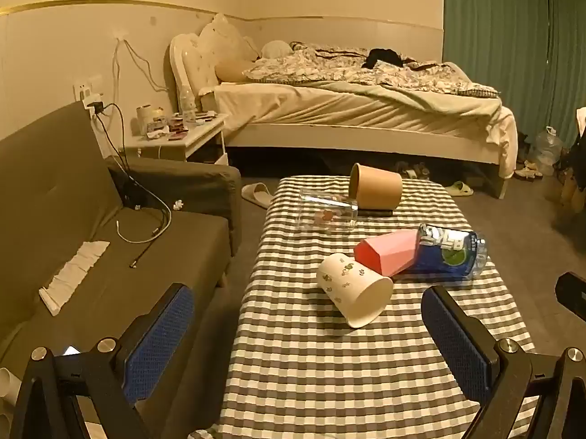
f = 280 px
depth check: moving the brown paper cup at pixel 375,189 to the white paper cup at pixel 361,292, does it go closer to the camera or farther from it? Answer: closer
In screen terms, is the white paper cup at pixel 361,292 up or down from the brown paper cup at pixel 375,189? Answer: down
Is the width of the brown paper cup at pixel 375,189 under 4.7 centimeters? Answer: nope
